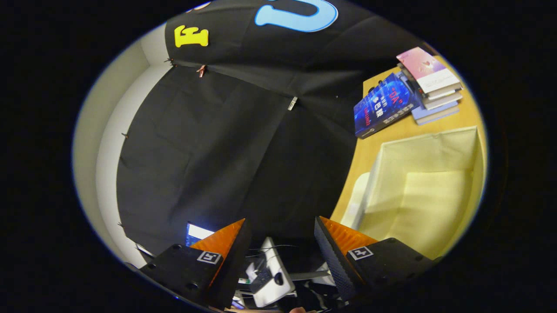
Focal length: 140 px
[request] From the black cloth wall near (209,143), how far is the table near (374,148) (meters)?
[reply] approx 0.817 m
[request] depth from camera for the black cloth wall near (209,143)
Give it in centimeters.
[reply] I'd say 75.6 cm.
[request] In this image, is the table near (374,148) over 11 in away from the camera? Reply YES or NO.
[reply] YES
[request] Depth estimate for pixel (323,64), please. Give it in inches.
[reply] It's 22.3 in away.
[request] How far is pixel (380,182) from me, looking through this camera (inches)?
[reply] Approximately 7.6 in.
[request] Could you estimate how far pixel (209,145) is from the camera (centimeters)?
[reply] Its depth is about 75.5 cm.
